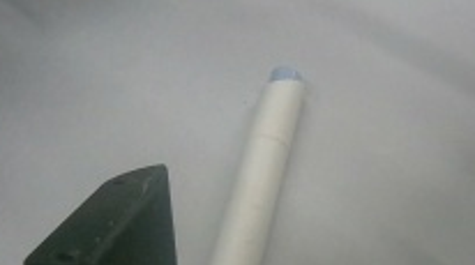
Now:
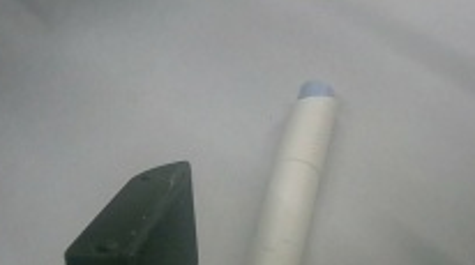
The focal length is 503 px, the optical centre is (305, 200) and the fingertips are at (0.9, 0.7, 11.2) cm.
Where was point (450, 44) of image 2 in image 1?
[413, 33]
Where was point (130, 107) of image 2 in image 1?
[116, 97]
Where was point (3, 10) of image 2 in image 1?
[0, 14]
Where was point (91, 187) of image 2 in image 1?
[81, 170]
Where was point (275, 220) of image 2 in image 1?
[245, 191]
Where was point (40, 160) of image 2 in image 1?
[36, 147]
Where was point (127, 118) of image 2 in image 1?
[114, 108]
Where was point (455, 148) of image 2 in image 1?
[416, 126]
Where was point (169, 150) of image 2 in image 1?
[151, 136]
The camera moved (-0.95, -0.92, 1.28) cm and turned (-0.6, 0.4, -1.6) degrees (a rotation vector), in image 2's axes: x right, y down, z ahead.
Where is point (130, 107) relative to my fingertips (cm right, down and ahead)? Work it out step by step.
In image 1: (116, 97)
Lens distortion: small
With the camera's turn undone = (116, 97) rotated by (0.6, -0.4, 1.6) degrees = (115, 86)
Parallax in y = 86 − 107 = -21 px
Pixels from centre = 86 − 200 = -114 px
Depth = (focal length × move down − pixels from centre × move ahead) ÷ parallax = (503 × (-0.92) − (-114) × 1.28) ÷ (-21) = (-462.76 − (-145.92)) ÷ (-21) = -316.84 ÷ (-21) = 15.1 cm
Right of the camera = (x − centre x) × depth ÷ focal length = (130 − 305) × 15.1 ÷ 503 = -5.3 cm
Down from the camera = (y − centre y) × depth ÷ focal length = (107 − 200) × 15.1 ÷ 503 = -2.8 cm
Offset = (right, down, depth) − fingertips = (-5.3, -2.8, 15.1) − (0.9, 0.7, 11.2) = (-6.2, -3.5, 3.9) cm
Between the fingers? no
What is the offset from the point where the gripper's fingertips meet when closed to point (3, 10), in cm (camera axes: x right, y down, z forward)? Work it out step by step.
In image 1: (0, 14)
Lens distortion: small
With the camera's turn undone = (0, 14) rotated by (0.6, -0.4, 1.6) degrees = (-1, -1)
Parallax in y = -1 − 10 = -11 px
Pixels from centre = -1 − 200 = -201 px
Depth = (focal length × move down − pixels from centre × move ahead) ÷ parallax = (503 × (-0.92) − (-201) × 1.28) ÷ (-11) = (-462.76 − (-257.28)) ÷ (-11) = -205.48 ÷ (-11) = 18.7 cm
Right of the camera ≈ -11.4 cm
Down from the camera ≈ -7.1 cm
Offset = (right, down, depth) − fingertips = (-11.4, -7.1, 18.7) − (0.9, 0.7, 11.2) = (-12.3, -7.8, 7.5) cm
Between the fingers? no
